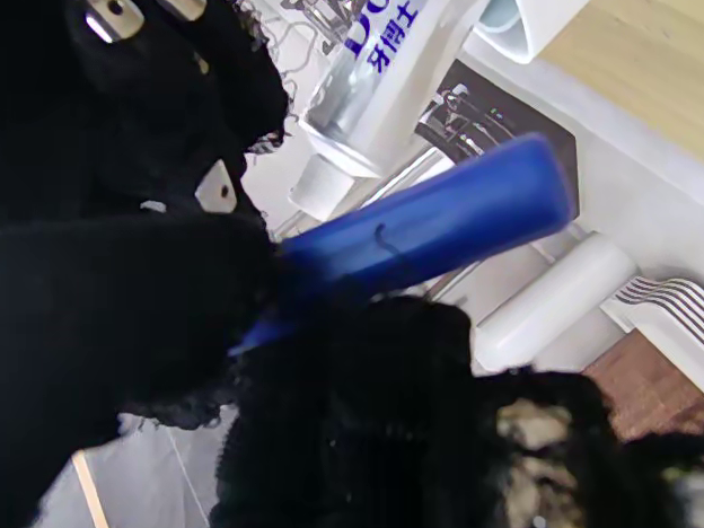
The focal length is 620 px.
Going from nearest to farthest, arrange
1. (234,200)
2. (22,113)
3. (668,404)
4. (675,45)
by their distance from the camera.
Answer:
(22,113), (234,200), (675,45), (668,404)

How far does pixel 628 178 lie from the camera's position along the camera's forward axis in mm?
576

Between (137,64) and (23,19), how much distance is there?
30 millimetres

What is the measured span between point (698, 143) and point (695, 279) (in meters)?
0.12

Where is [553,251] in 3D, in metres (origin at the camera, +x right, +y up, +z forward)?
(0.200, 0.012, 0.600)

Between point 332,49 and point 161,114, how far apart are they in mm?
802

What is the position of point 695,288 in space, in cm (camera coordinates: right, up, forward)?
(28.4, -2.0, 49.2)

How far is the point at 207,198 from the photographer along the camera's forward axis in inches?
6.85

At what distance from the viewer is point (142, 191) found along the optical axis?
17.1 cm

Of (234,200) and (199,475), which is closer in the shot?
(234,200)

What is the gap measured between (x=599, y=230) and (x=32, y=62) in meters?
0.53

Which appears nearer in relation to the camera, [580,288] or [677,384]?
[677,384]

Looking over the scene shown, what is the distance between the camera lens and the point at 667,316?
19.27 inches

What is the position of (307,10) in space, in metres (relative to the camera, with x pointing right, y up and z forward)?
(-0.066, 0.384, 0.946)

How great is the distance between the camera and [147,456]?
764mm

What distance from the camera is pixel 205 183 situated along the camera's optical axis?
6.66 inches

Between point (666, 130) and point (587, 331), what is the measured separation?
0.616 ft

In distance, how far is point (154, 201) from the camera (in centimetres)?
17.5

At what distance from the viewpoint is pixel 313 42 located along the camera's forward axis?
0.92m

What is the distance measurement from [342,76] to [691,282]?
0.43 meters

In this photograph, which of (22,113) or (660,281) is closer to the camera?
(22,113)

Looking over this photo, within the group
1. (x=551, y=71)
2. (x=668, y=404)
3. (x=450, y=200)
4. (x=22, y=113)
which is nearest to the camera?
(x=450, y=200)

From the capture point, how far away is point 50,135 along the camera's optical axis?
0.509ft
